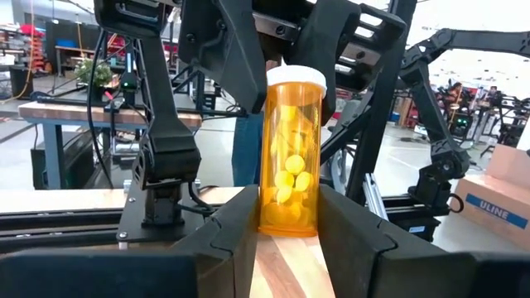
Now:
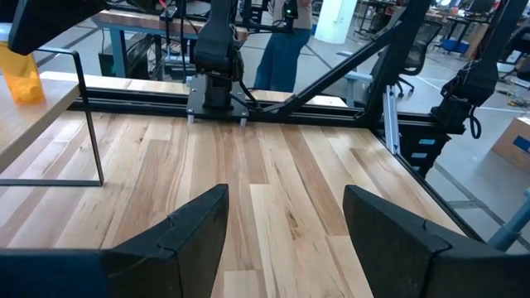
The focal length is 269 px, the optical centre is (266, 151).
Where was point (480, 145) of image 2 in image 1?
hidden
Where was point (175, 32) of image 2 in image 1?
[121, 123]
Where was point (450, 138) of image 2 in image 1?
[439, 222]
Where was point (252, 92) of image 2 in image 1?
[208, 192]
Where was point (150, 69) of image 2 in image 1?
[96, 160]
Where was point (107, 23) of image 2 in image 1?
[40, 118]
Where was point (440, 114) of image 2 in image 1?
[420, 195]
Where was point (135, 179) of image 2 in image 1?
out of view
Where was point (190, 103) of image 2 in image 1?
[123, 223]
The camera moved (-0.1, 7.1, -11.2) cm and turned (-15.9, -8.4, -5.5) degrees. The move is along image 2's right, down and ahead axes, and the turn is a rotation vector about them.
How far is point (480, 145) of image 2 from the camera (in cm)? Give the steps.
In image 1: hidden, so can't triangulate
Estimated depth ≈ 284.7 cm
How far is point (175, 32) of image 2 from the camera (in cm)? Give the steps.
In image 1: (121, 123)
Lens distortion: small
Corrected for the turn = (121, 123) rotated by (15.9, 8.4, 5.5) degrees = (167, 35)
Shift in x = 167 − 175 = -8 px, too small to triangulate
Estimated depth ≈ 141.0 cm
